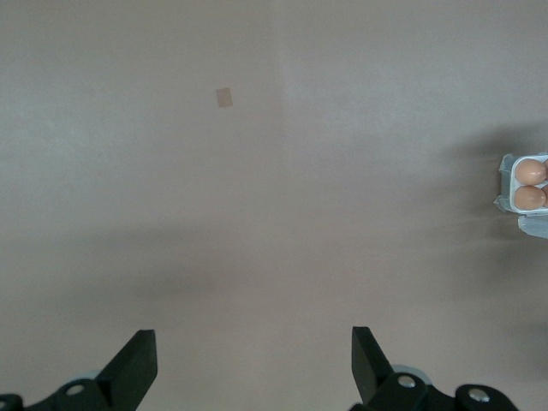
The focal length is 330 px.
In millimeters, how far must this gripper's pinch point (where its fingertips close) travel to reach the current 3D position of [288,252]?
434

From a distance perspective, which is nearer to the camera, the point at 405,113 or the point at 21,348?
the point at 405,113

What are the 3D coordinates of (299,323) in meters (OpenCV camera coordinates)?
(0.042, 0.213, 0.618)

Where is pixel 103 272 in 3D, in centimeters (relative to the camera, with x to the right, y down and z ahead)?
(-31.2, 11.4, 59.4)

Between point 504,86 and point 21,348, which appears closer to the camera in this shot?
point 504,86

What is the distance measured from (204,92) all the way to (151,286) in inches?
13.99

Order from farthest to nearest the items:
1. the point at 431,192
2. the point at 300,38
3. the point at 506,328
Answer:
the point at 506,328 > the point at 431,192 > the point at 300,38

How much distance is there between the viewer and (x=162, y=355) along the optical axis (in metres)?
0.62

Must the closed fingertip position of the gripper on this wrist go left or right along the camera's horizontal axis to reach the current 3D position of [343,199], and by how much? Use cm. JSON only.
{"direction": "right", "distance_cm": 12.8}

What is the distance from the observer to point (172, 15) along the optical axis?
1.748 ft

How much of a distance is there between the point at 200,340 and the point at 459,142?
58.7cm

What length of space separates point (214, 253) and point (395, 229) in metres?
0.33

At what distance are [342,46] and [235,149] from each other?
24.5 cm

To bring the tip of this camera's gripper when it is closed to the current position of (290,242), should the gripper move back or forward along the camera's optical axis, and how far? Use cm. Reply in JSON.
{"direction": "forward", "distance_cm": 43.0}

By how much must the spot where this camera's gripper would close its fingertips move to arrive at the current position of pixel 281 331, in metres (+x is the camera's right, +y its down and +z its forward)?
(0.019, 0.167, 0.455)

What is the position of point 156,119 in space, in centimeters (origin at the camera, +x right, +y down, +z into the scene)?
(-20.3, -15.1, 55.6)

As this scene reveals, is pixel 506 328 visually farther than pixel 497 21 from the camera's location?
Yes

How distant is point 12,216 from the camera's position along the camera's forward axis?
57.5 cm

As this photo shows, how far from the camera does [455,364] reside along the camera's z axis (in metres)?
0.64

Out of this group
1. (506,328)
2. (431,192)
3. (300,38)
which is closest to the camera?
(300,38)

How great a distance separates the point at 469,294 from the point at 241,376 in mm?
458

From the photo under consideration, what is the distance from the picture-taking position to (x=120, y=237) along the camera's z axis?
585 mm

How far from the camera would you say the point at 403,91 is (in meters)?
0.56

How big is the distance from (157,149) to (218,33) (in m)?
0.22

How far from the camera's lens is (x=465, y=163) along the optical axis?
0.58 meters

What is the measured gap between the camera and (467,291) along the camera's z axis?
24.29 inches

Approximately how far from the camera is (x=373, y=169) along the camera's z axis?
57.9 centimetres
